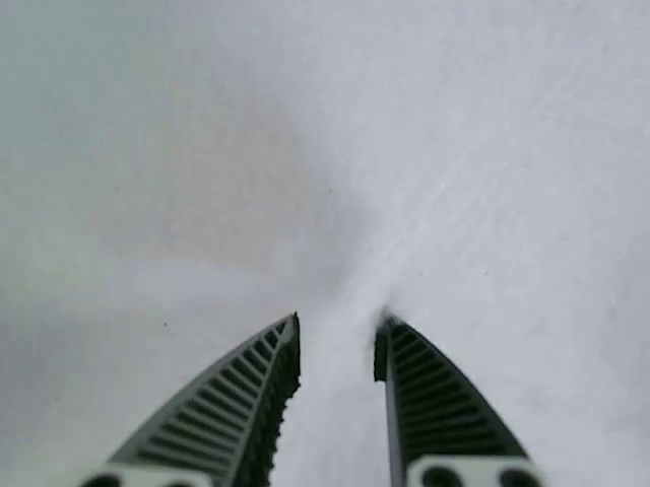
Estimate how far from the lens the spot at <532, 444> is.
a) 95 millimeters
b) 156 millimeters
b) 156 millimeters
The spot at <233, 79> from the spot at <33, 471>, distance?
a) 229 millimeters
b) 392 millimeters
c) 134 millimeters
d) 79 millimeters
c) 134 millimeters
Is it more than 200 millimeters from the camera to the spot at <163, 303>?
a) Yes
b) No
b) No
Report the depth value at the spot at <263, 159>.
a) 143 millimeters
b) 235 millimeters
a) 143 millimeters
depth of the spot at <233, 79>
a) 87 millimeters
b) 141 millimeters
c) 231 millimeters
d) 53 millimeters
b) 141 millimeters
